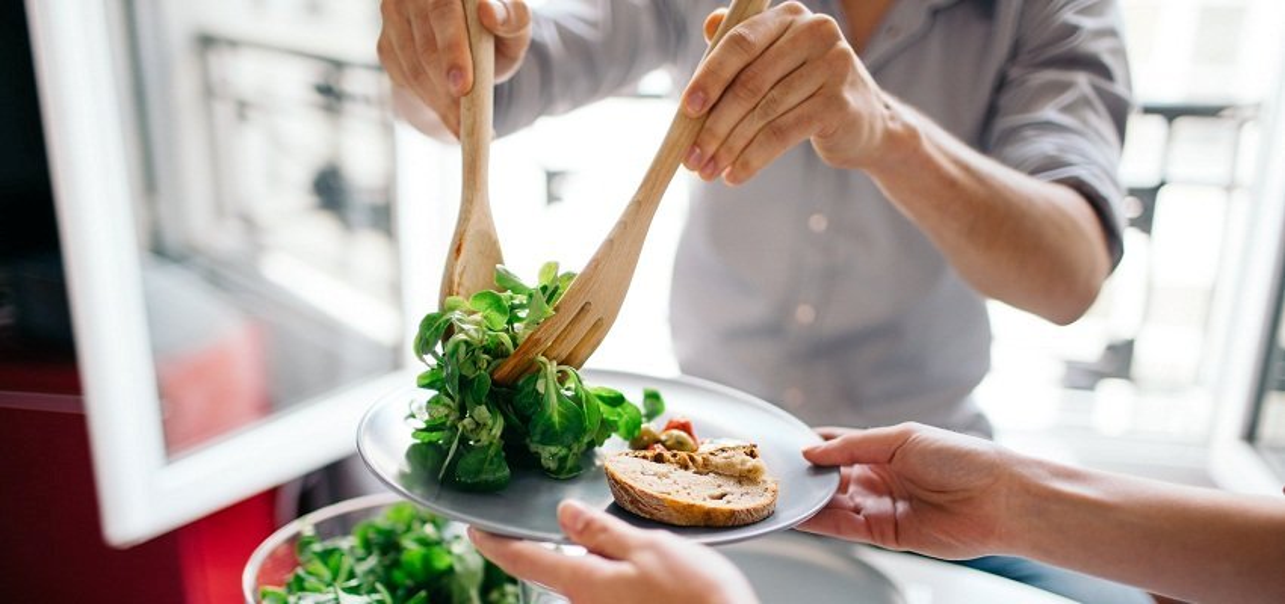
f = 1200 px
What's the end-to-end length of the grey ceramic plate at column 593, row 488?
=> 267 mm
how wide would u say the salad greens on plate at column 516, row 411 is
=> 134 mm
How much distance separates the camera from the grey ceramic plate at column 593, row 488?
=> 687 mm
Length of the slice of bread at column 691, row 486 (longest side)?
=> 96 mm
